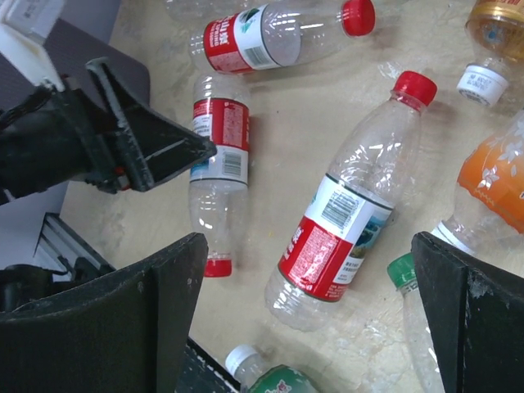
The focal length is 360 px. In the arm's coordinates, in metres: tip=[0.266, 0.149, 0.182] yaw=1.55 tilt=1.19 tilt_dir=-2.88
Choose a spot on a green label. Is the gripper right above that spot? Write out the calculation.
Green label: pixel (284, 376)
Going straight down, the gripper lands at: (433, 255)
Gap right in the image ≈ -0.121 m
Gap up in the image ≈ -0.101 m
Image right, in the arm's axes = (cos(yaw), sin(yaw)) = (cos(1.55), sin(1.55)) = (0.021, 1.000)
Image up, in the arm's axes = (-sin(yaw), cos(yaw)) = (-1.000, 0.021)
Move = gap right * image right + gap up * image up = -0.121 * (0.021, 1.000) + (-0.101) * (-1.000, 0.021) = (0.098, -0.123) m
Target = tip + move = (0.266, 0.149) + (0.098, -0.123) = (0.364, 0.026) m
Length of the move = sqrt(0.098^2 + (-0.123)^2) = 0.157 m
Lined up (within 0.02 m)? 0.157 >= 0.02, so no
